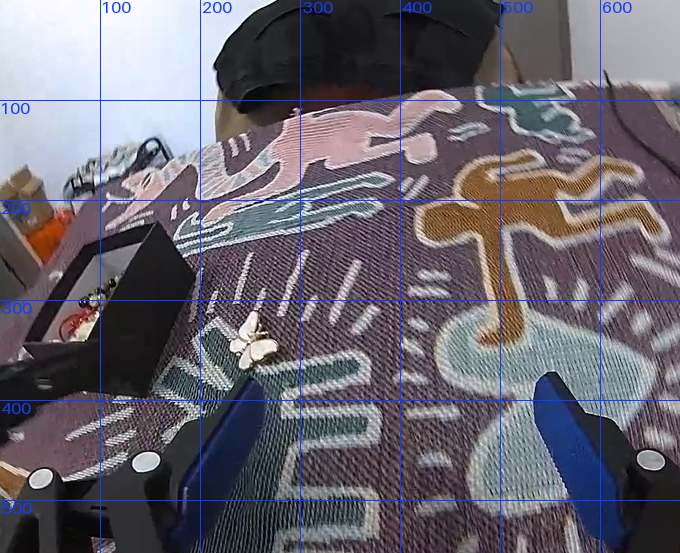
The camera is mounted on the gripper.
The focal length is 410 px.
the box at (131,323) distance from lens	250 millimeters.
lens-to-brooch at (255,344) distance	244 millimeters.
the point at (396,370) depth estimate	208 millimeters.
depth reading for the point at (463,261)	247 millimeters.
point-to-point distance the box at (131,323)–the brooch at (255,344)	91 millimeters.
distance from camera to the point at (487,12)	520 millimeters.
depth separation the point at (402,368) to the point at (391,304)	34 millimeters.
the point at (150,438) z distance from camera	222 millimeters.
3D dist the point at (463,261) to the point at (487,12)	515 millimeters.
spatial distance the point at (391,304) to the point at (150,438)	175 millimeters.
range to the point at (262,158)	451 millimeters.
